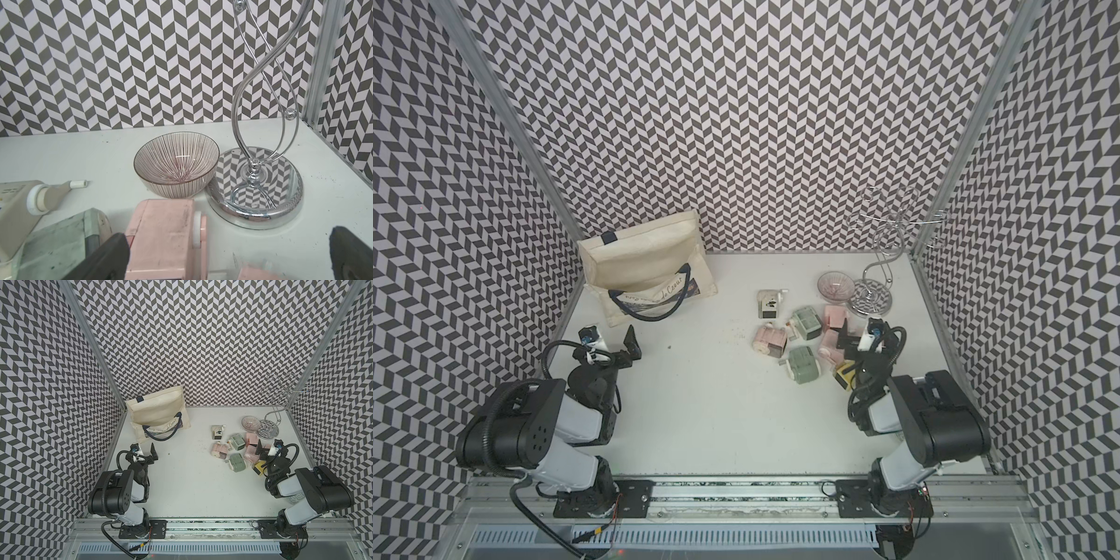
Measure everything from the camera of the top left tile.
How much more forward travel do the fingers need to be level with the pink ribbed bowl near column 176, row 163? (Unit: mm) Estimated 238 mm.
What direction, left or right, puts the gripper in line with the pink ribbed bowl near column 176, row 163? Confirmed: left.
